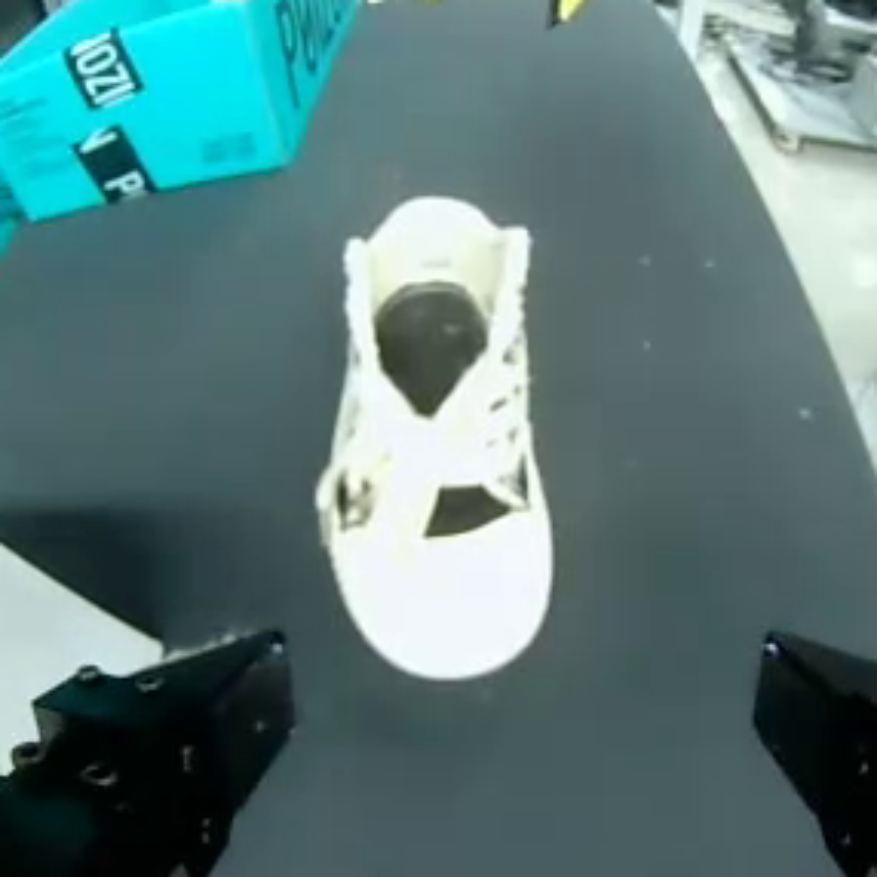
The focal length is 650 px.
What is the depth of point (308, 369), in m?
0.362
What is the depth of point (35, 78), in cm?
34.9
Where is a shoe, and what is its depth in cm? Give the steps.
Pixel: (430, 492)
Edge pixels: (334, 446), (530, 432)
Span in pixels = sqrt((530 - 334)^2 + (446 - 432)^2) = 196 px
Physical span ≈ 8.0 cm
Depth = focal length * physical span / span in pixels = 650 * 8.0 / 196 = 26.5 cm
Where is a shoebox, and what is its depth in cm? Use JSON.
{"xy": [179, 78], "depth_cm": 39.0}
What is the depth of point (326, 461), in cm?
32.9
